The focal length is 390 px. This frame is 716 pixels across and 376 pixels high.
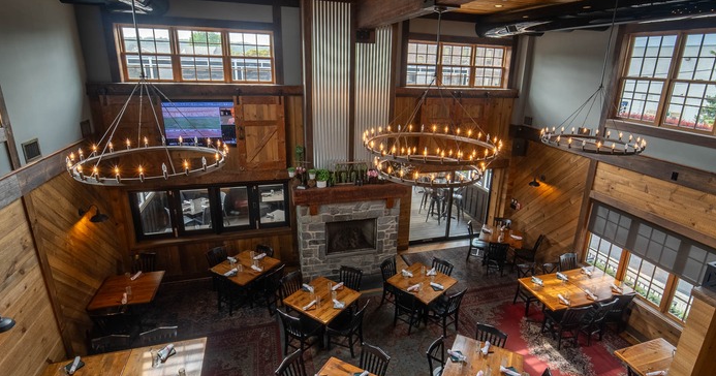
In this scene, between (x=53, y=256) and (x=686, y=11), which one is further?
(x=53, y=256)

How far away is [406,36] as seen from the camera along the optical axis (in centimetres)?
894

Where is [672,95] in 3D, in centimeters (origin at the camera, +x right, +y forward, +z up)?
(551, 657, 162)

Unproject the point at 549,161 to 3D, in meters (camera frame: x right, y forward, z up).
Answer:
(4.65, 9.28, 0.64)

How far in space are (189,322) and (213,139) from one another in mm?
3672

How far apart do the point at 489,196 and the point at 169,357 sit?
28.9 feet

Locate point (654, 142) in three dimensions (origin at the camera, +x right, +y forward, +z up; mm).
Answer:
(5324, 6755, 826)

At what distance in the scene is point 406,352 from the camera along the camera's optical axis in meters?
6.94

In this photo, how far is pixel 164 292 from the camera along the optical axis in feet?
29.0

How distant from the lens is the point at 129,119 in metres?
7.92

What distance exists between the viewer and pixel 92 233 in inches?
299

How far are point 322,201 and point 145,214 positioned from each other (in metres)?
3.96

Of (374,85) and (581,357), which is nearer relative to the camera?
(581,357)

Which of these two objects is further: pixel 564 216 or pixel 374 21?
pixel 564 216

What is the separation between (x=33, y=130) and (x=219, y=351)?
4.45m

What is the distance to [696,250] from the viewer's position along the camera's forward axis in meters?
6.23

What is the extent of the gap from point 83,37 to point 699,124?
1091cm

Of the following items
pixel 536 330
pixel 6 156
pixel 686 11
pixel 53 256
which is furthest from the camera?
pixel 536 330

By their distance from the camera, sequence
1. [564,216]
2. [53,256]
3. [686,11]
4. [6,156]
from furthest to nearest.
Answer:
[564,216] → [53,256] → [6,156] → [686,11]

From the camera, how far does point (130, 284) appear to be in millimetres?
7648

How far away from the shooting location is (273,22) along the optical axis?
26.8 ft

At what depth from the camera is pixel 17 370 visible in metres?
5.03

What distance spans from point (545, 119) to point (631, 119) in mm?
2173
